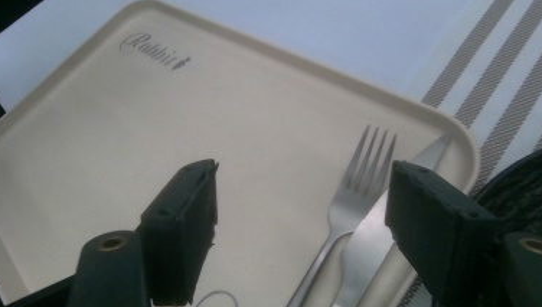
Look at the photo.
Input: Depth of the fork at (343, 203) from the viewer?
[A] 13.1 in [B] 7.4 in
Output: B
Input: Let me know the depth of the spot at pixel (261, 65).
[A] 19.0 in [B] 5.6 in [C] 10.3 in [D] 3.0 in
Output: C
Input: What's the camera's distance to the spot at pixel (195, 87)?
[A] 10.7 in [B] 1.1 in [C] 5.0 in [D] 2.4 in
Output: A
